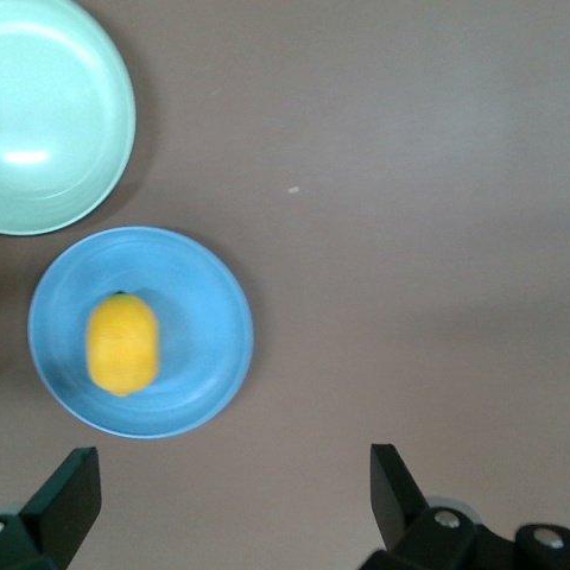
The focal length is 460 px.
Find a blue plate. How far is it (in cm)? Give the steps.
Position in the image: (197, 302)
Edge pixels: (29, 332), (252, 332)
Size in the image = 252 - 29 = 223 px
Real size ≈ 20.2 cm
Depth = focal length · real size / size in the image = 460 · 20.2 / 223 = 41.7 cm
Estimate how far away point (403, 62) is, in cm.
39.4
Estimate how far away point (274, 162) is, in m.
0.409
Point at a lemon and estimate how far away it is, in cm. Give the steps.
Position in the image: (124, 329)
Edge pixels: (122, 292), (122, 396)
Size in the image = 396 - 292 = 104 px
Real size ≈ 8.6 cm
Depth = focal length · real size / size in the image = 460 · 8.6 / 104 = 38.0 cm
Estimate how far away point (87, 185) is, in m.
0.392
